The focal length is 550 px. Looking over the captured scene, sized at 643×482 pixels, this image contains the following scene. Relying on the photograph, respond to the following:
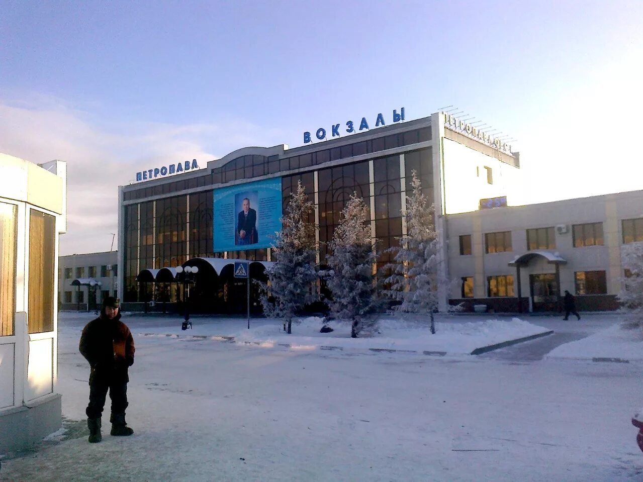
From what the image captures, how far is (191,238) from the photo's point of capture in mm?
62037

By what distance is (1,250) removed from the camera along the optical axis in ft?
21.2

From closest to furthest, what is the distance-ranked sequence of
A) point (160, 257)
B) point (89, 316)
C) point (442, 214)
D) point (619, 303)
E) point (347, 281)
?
1. point (347, 281)
2. point (619, 303)
3. point (442, 214)
4. point (89, 316)
5. point (160, 257)

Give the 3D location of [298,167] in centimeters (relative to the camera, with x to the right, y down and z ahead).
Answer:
(-226, -717, 5347)

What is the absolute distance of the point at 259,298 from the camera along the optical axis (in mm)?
27580

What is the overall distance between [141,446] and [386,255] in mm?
40553

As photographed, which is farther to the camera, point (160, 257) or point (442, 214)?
point (160, 257)

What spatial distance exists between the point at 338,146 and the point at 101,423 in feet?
148

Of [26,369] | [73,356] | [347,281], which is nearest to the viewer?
[26,369]

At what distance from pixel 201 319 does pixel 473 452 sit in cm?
3979

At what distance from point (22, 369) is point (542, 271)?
37.8 metres

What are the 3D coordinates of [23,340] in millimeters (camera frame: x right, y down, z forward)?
(-3624, 1204, 6658)

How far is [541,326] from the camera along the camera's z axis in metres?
25.4

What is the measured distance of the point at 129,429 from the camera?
7052 mm

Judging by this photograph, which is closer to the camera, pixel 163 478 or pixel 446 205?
pixel 163 478

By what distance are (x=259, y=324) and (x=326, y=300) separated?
11476 mm

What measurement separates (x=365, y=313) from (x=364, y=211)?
526cm

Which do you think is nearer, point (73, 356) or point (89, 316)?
point (73, 356)

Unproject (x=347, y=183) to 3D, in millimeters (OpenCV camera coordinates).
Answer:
(2341, -5239, 50030)

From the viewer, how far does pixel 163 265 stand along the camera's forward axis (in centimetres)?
6463

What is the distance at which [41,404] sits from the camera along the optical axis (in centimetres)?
692

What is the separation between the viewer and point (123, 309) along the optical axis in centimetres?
6751

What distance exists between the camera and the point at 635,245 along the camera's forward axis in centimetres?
1764
